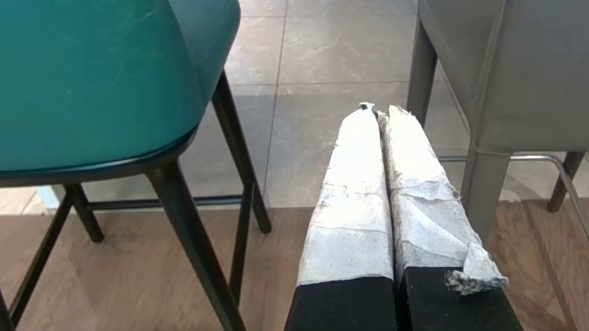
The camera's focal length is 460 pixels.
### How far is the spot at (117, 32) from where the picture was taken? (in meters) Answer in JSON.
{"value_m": 0.381}

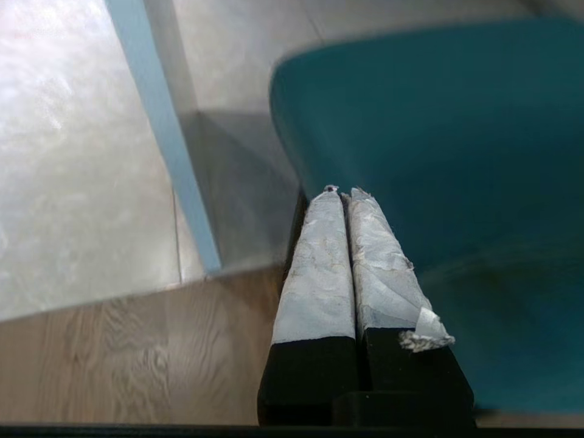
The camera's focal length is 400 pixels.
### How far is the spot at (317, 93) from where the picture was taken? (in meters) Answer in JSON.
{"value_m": 0.395}

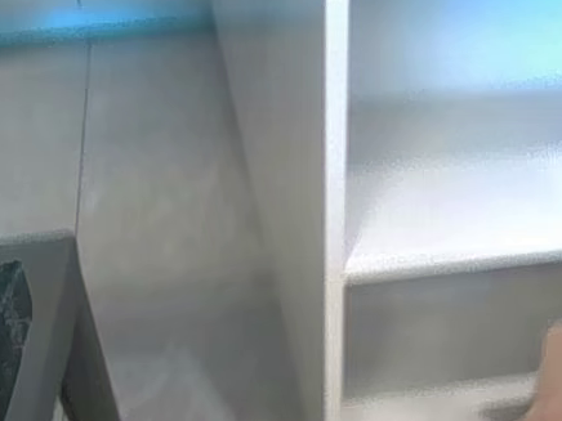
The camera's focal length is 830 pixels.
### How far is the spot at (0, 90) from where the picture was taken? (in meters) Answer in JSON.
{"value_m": 2.206}

